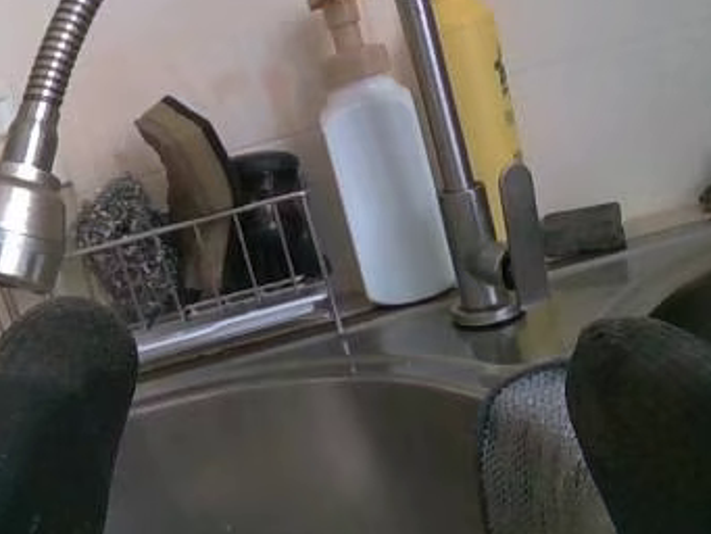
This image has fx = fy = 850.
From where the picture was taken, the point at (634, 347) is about 92 millimetres away.
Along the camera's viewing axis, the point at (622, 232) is 530 millimetres out.
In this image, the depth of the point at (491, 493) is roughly 361 millimetres.
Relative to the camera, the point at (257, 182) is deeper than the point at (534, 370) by 131 millimetres.
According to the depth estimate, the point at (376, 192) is 493 millimetres from the camera.
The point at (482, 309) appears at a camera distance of 453 millimetres.
